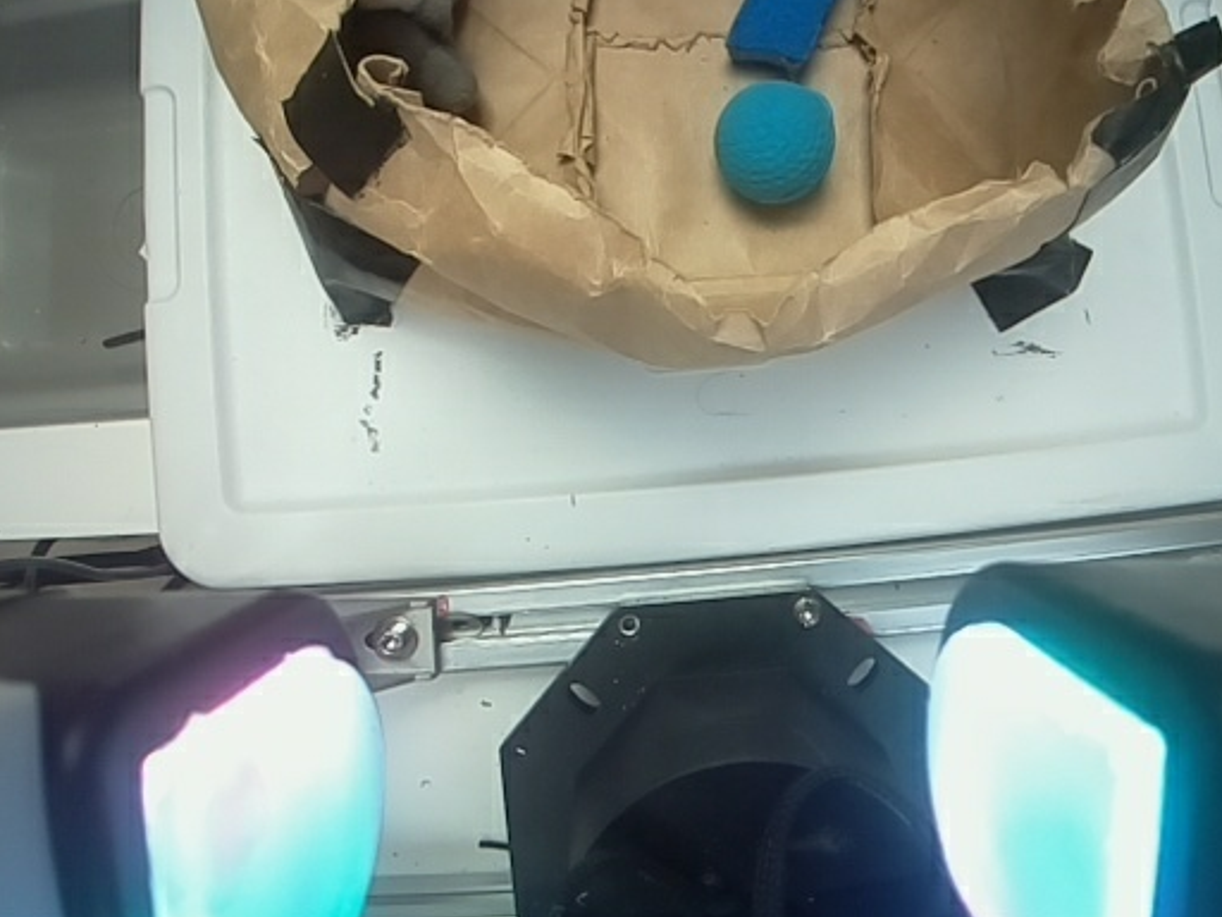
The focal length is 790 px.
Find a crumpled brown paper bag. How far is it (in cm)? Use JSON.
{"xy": [616, 268], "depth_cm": 16.2}
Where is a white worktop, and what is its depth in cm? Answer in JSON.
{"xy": [688, 447], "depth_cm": 27.8}
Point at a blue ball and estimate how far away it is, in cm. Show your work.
Pixel: (774, 144)
Endpoints: (774, 82), (774, 208)
Size in pixels = 208 - 82 = 126 px
Actual size ≈ 4.2 cm
Depth = focal length × actual size / size in pixels = 790 × 4.2 / 126 = 26.3 cm
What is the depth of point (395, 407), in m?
0.283
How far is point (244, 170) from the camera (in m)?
0.290
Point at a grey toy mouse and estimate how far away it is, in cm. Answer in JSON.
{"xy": [416, 17], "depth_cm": 25.8}
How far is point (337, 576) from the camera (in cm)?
28.0
